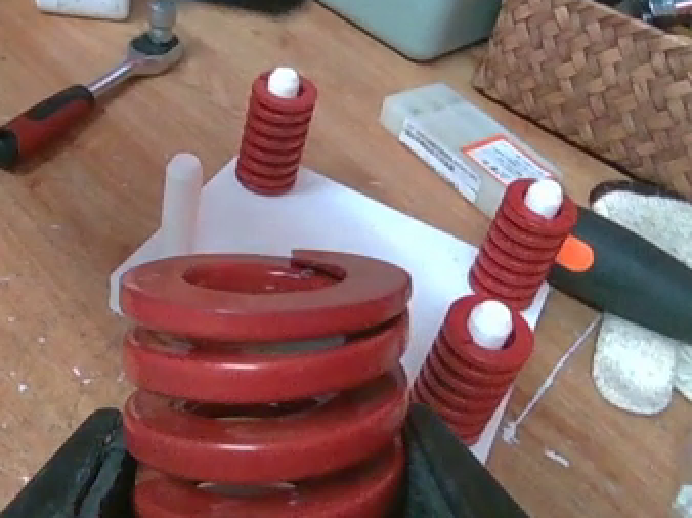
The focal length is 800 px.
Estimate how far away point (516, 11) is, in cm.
46.3
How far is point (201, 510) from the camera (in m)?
0.072
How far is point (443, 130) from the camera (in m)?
0.438
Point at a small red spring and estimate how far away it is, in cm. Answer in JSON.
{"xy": [269, 408], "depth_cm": 7.5}
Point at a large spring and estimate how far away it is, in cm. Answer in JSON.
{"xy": [533, 224], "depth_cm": 31.1}
